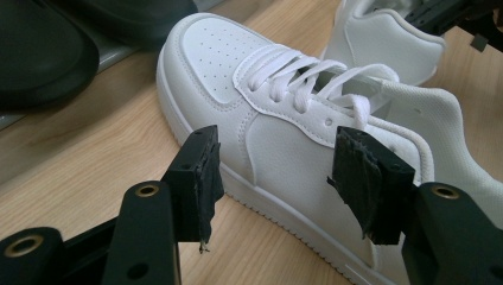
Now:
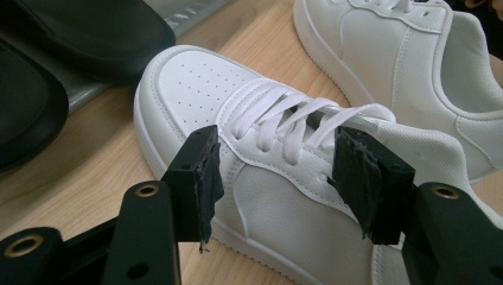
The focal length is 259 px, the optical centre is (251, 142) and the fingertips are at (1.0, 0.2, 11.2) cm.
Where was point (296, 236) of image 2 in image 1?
[301, 182]
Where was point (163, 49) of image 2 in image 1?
[187, 15]
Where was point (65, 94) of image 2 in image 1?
[97, 51]
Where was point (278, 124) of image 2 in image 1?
[290, 79]
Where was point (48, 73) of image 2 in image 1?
[83, 32]
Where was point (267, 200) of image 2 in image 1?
[276, 147]
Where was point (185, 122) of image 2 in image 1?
[205, 77]
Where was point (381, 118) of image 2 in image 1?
[385, 78]
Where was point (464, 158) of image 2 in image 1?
[461, 114]
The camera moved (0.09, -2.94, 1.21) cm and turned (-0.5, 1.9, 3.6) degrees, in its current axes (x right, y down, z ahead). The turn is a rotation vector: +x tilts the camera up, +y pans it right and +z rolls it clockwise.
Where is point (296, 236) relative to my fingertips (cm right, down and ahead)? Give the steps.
Match in image 1: (301, 182)
Lens distortion: small
Corrected for the turn = (301, 182) rotated by (0.5, -1.9, -3.6) degrees = (294, 177)
Disparity in y = 177 − 236 = -59 px
Pixels from centre = 177 − 142 = 35 px
Depth = (focal length × move down − pixels from centre × move ahead) ÷ disparity = (259 × (-2.94) − 35 × 1.21) ÷ (-59) = (-761.46 − 42.35) ÷ (-59) = -803.81 ÷ (-59) = 13.6 cm
Right of the camera = (x − centre x) × depth ÷ focal length = (296 − 251) × 13.6 ÷ 259 = 2.4 cm
Down from the camera = (y − centre y) × depth ÷ focal length = (236 − 142) × 13.6 ÷ 259 = 4.9 cm
Offset = (right, down, depth) − fingertips = (2.4, 4.9, 13.6) − (1.0, 0.2, 11.2) = (1.4, 4.7, 2.4) cm
If I closed now, would that point be between the fingertips? no
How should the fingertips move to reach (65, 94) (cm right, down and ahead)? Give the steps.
Match in image 1: (97, 51)
Lens distortion: small
Corrected for the turn = (97, 51) rotated by (0.5, -1.9, -3.6) degrees = (79, 57)
Disparity in y = 57 − 94 = -37 px
Pixels from centre = 57 − 142 = -85 px
Depth = (focal length × move down − pixels from centre × move ahead) ÷ disparity = (259 × (-2.94) − (-85) × 1.21) ÷ (-37) = (-761.46 − (-102.85)) ÷ (-37) = -658.61 ÷ (-37) = 17.8 cm
Right of the camera ≈ -13.0 cm
Down from the camera ≈ -3.4 cm
Offset = (right, down, depth) − fingertips = (-13.0, -3.4, 17.8) − (1.0, 0.2, 11.2) = (-14.0, -3.6, 6.6) cm
If I closed now, would that point be between the fingertips? no
